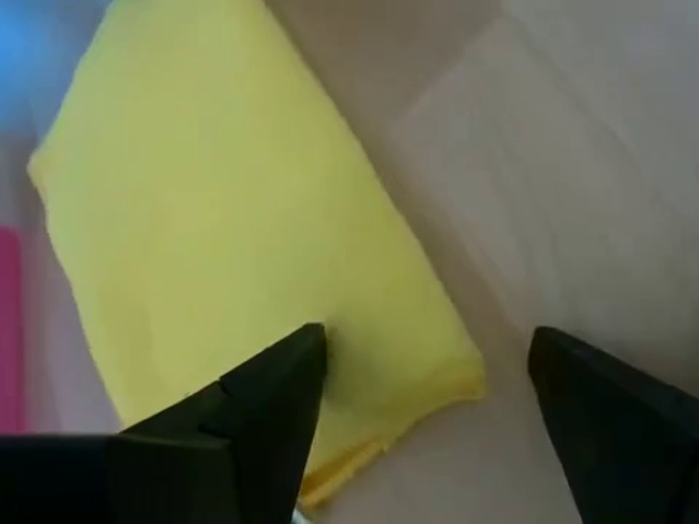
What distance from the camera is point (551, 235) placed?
0.104m

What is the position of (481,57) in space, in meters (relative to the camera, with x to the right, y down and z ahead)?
(0.033, -0.052, 0.117)

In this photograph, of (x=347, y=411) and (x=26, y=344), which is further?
(x=26, y=344)

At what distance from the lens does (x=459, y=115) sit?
4.72 inches

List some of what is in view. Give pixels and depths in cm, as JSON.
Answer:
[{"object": "yellow towel", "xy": [241, 249], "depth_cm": 15.6}]

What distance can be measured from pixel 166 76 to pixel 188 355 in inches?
4.11

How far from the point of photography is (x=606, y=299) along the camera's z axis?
0.313 feet

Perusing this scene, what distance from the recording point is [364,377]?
0.409 ft

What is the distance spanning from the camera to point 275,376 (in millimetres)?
80

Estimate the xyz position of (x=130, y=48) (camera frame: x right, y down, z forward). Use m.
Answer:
(-0.088, -0.087, 0.199)

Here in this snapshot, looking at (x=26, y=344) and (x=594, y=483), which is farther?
(x=26, y=344)

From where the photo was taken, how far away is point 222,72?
166 mm

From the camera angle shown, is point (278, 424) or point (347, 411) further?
point (347, 411)

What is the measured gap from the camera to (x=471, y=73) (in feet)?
0.388

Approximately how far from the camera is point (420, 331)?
0.118 meters

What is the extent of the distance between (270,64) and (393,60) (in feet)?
0.145

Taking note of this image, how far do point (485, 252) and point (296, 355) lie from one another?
0.053 metres
